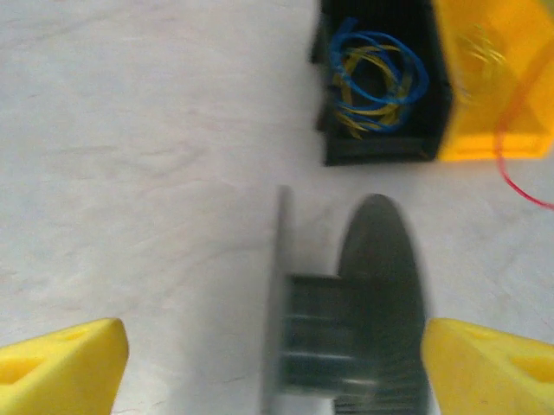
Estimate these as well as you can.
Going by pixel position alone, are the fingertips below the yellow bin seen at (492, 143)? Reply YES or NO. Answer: YES.
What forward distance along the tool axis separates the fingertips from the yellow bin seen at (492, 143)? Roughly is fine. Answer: Roughly 11 in.
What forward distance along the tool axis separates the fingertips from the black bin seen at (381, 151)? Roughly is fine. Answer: Roughly 10 in.
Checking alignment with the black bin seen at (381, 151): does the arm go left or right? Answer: Right.
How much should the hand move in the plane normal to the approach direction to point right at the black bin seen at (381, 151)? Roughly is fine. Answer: 4 in to the right, 1 in down.
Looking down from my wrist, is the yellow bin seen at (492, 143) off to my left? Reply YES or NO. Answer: NO.
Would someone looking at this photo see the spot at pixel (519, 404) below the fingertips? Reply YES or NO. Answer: YES.
